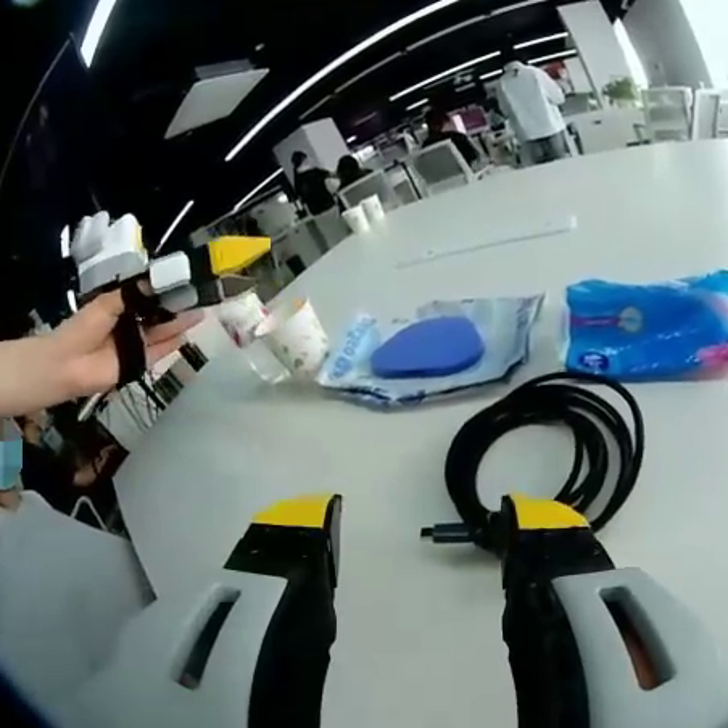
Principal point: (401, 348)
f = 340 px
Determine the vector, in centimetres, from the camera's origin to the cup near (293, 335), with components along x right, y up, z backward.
(-12.4, 1.4, -32.7)
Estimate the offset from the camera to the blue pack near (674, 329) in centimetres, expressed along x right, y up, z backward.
(17.6, 1.4, -18.4)
